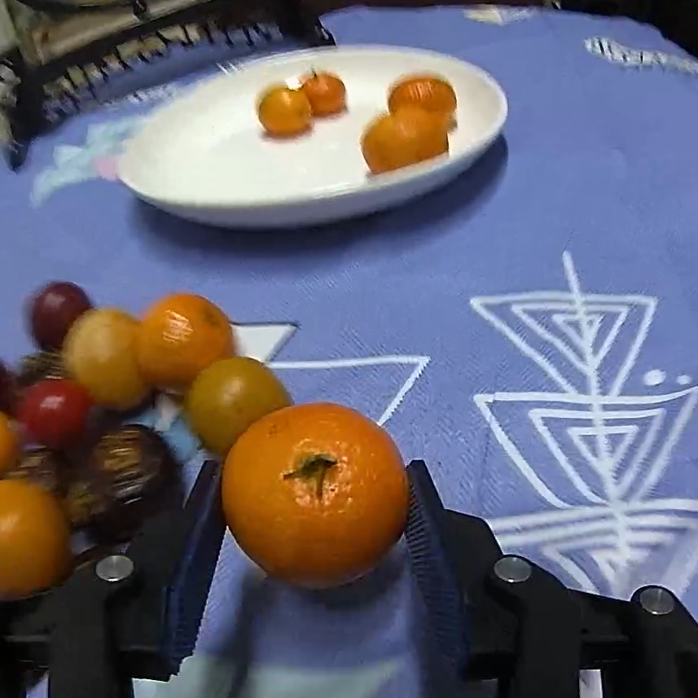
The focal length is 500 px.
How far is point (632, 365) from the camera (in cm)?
16.9
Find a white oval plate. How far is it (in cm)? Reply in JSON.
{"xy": [201, 158], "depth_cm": 33.7}
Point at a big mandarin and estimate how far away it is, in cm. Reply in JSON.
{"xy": [314, 481], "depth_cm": 9.9}
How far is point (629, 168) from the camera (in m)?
0.251
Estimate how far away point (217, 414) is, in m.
0.159
